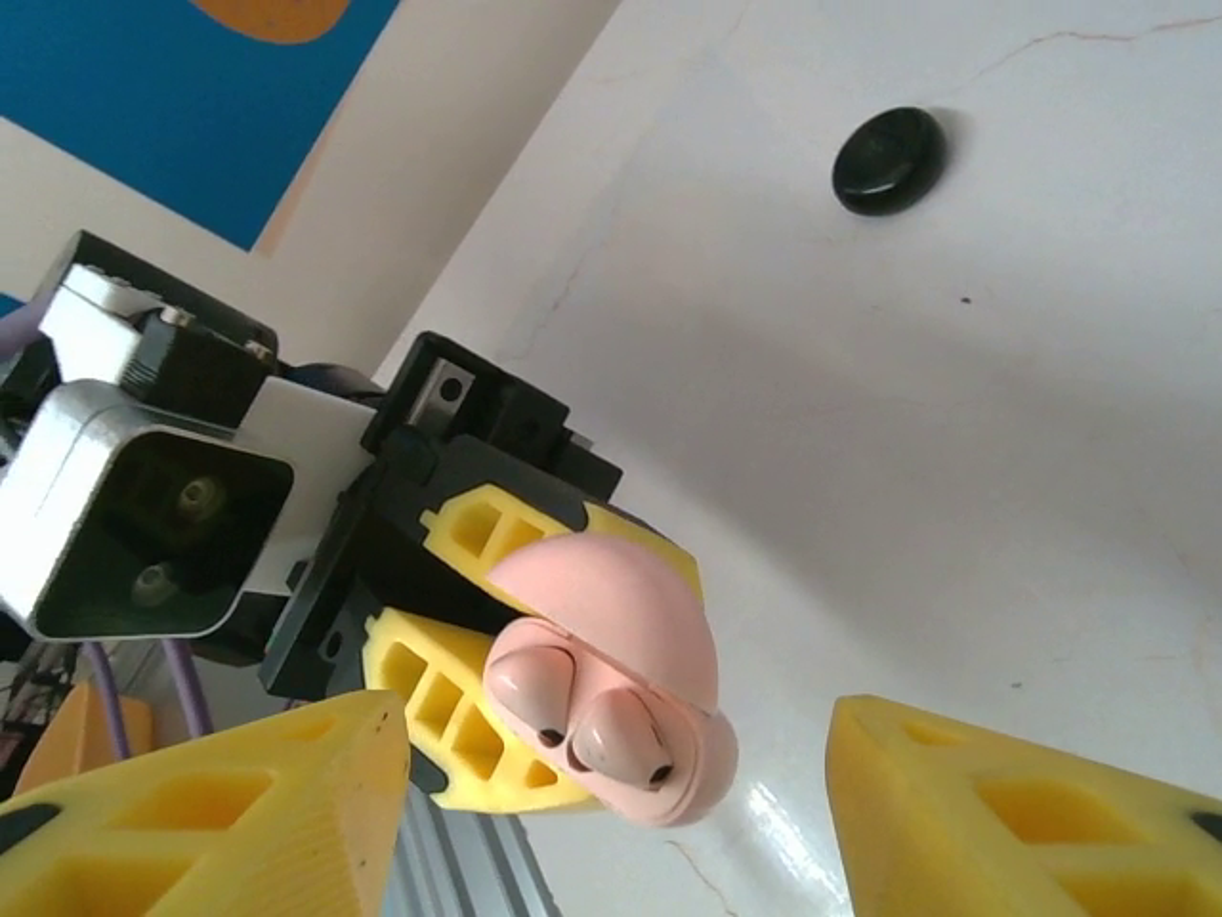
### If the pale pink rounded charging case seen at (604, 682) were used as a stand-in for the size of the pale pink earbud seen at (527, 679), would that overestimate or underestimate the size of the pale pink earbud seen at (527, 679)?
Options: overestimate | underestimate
overestimate

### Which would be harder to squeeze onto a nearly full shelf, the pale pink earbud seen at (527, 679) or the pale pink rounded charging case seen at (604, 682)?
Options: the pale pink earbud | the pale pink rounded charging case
the pale pink rounded charging case

